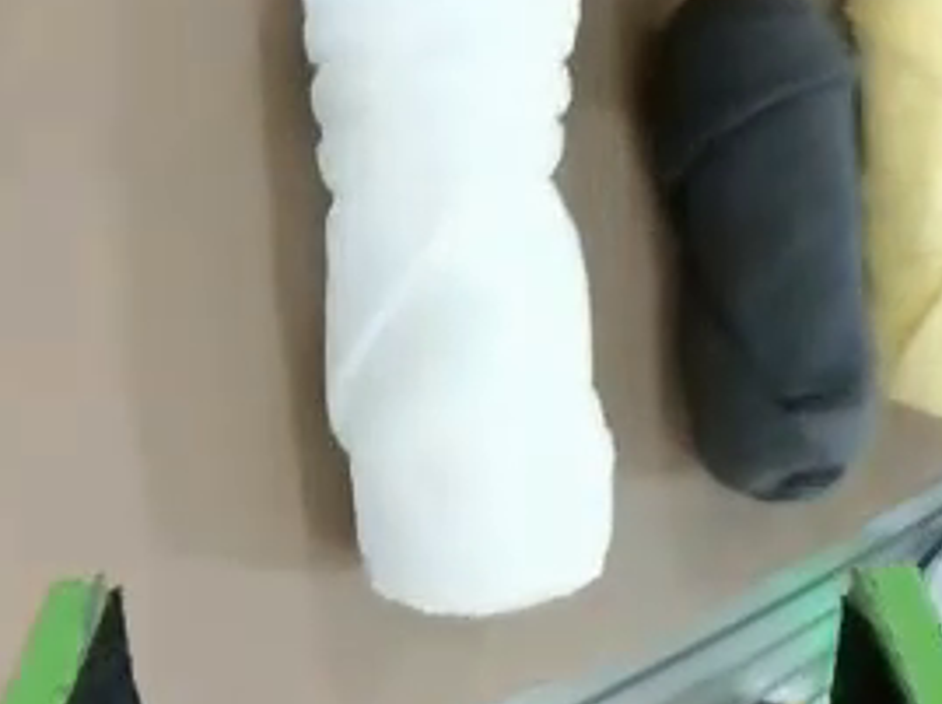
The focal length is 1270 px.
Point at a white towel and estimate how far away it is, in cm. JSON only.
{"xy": [453, 250], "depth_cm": 35.6}
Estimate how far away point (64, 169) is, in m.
0.345
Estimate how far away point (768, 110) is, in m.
0.465
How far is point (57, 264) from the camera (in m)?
0.344
